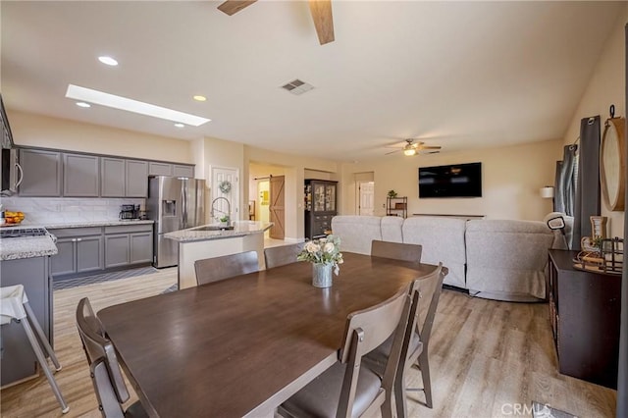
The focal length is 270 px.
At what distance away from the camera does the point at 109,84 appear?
125 inches

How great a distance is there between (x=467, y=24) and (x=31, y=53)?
3.94 metres

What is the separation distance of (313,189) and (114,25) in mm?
6854

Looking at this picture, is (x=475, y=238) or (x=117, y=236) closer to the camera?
(x=475, y=238)

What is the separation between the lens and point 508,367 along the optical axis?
80.4 inches

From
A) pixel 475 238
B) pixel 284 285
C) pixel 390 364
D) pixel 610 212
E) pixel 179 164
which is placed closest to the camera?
pixel 390 364

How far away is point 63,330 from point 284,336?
2988 mm

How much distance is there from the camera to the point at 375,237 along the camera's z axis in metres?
4.29

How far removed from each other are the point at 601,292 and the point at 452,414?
135cm

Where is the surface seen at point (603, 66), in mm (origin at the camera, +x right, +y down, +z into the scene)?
(2774, -1366, 2545)

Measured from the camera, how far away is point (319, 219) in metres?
9.00

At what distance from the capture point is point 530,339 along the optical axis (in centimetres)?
244

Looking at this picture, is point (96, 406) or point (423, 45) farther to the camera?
point (423, 45)

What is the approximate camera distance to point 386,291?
1.51m

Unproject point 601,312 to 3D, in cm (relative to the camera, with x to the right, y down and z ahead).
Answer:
(199, 72, 185)

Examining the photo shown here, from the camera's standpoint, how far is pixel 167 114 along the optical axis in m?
4.53

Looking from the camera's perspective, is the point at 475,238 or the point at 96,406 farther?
the point at 475,238

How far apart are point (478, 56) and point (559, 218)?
85.2 inches

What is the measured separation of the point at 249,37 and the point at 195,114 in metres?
2.31

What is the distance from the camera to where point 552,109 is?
13.4 feet

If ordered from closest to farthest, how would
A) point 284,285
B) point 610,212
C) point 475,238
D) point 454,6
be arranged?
point 284,285
point 454,6
point 610,212
point 475,238

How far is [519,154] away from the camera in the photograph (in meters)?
6.57

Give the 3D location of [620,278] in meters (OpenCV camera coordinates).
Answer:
(2.05, 0.46, 1.78)
